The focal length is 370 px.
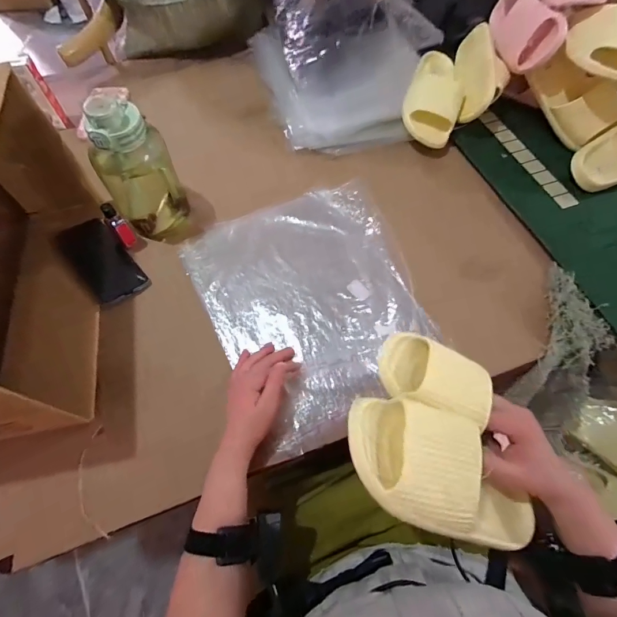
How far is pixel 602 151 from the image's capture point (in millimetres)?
716

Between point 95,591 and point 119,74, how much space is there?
1.361m

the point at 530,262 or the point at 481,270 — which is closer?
the point at 530,262

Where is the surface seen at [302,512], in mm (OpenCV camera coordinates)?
(-10, 330, 590)

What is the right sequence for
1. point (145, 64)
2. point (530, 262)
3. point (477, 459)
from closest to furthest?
1. point (477, 459)
2. point (530, 262)
3. point (145, 64)

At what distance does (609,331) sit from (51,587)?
1546mm

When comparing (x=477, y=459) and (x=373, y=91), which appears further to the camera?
(x=373, y=91)

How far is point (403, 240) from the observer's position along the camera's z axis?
794 mm

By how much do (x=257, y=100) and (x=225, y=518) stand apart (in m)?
1.067

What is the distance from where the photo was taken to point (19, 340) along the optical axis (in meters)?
0.538

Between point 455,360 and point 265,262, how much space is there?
0.343 m

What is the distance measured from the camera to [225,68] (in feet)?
3.266

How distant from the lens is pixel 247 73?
1.011 m

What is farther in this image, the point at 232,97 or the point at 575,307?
the point at 232,97

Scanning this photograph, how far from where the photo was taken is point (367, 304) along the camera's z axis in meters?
0.589

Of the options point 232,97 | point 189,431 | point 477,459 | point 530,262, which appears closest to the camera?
point 477,459

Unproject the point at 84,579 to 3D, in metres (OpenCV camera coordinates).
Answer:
(-0.614, 0.743, 1.002)

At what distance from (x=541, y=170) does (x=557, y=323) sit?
0.355 meters

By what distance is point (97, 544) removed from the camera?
40.94 inches

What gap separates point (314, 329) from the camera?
1.887ft

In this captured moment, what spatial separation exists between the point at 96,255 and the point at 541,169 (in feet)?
3.033

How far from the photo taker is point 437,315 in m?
0.775

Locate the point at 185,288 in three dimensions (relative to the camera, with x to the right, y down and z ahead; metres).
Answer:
(-0.203, -0.034, 0.606)
